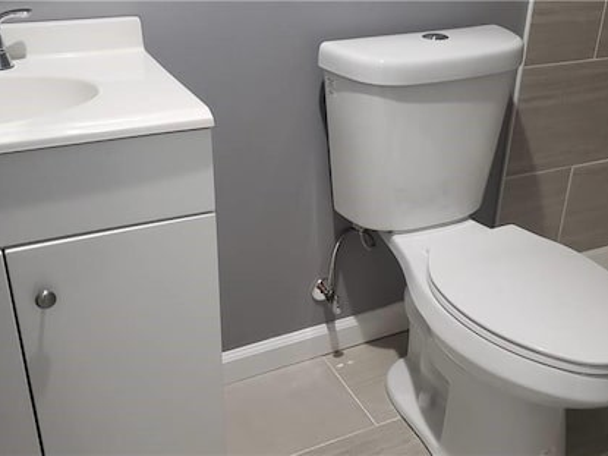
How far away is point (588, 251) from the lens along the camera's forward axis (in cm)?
199

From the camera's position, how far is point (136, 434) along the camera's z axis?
3.82ft

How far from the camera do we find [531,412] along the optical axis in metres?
1.26

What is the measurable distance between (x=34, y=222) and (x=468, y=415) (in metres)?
0.88

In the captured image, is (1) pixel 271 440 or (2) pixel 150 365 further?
(1) pixel 271 440

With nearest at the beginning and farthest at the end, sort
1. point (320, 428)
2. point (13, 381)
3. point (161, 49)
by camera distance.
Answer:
1. point (13, 381)
2. point (161, 49)
3. point (320, 428)

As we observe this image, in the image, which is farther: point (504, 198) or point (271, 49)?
point (504, 198)

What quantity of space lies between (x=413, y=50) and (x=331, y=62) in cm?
16

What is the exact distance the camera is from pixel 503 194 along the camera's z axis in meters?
1.74

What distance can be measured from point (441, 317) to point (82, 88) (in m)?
0.72

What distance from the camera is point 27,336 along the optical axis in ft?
3.26

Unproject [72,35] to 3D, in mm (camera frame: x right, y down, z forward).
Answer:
(-400, -332, 1202)

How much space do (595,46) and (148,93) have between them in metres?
1.15

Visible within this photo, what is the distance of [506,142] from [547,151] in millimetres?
135

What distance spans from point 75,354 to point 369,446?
70cm

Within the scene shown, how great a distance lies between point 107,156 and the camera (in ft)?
3.01

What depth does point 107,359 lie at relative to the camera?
1.07m

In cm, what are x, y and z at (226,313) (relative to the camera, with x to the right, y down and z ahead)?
(-18, 19, 157)

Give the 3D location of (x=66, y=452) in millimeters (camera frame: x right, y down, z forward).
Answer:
(-379, 359, 1112)

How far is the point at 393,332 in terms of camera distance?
1810 millimetres

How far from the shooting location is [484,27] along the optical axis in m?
1.48

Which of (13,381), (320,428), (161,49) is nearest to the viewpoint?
(13,381)

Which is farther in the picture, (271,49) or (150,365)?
(271,49)
